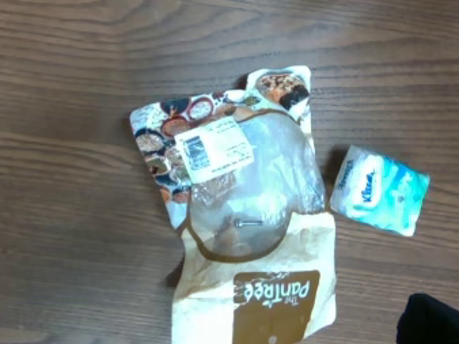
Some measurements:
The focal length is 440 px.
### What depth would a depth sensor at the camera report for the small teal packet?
33.3 centimeters or so.

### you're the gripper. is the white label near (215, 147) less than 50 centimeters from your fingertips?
Yes

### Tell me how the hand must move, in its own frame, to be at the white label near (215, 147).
You'd move 1.9 centimeters right, 6.2 centimeters down and 21.6 centimeters forward.

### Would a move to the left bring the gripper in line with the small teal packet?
No

